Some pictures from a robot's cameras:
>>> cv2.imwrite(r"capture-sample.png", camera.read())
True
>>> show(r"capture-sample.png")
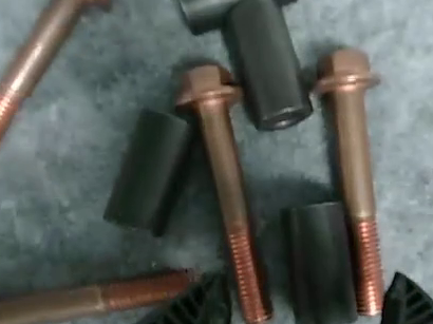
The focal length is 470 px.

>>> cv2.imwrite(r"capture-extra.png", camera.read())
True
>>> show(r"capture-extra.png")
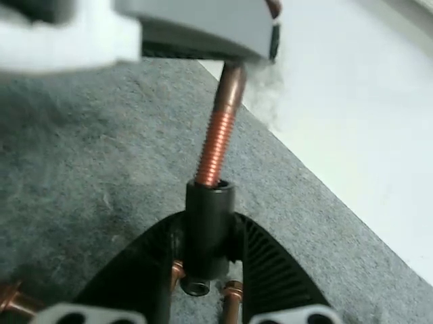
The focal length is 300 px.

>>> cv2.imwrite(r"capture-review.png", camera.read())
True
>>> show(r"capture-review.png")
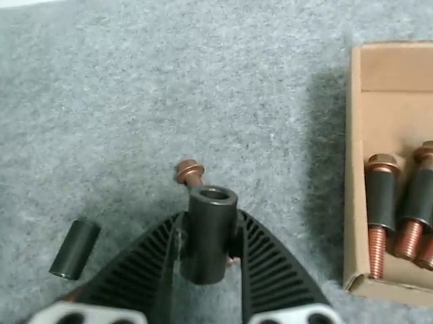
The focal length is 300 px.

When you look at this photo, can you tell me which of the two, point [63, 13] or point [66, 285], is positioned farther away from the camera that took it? point [63, 13]
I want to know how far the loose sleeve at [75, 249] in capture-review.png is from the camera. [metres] 0.187 metres.
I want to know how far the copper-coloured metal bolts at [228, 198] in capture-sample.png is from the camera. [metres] Maybe 0.136 metres.
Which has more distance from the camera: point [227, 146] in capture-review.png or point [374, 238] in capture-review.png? The farther one is point [227, 146] in capture-review.png.
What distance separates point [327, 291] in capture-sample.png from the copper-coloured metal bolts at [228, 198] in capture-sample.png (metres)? 0.038 metres
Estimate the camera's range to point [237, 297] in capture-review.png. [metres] Somewhere near 0.168 metres.
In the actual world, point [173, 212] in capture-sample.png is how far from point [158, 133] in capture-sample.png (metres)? I'd say 0.026 metres.
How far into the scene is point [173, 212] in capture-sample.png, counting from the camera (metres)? Its depth is about 0.148 metres.
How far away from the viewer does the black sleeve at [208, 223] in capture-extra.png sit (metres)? It's 0.113 metres away.
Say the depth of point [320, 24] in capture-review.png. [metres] Somewhere near 0.286 metres.
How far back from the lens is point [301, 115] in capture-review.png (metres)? About 0.230 metres from the camera.
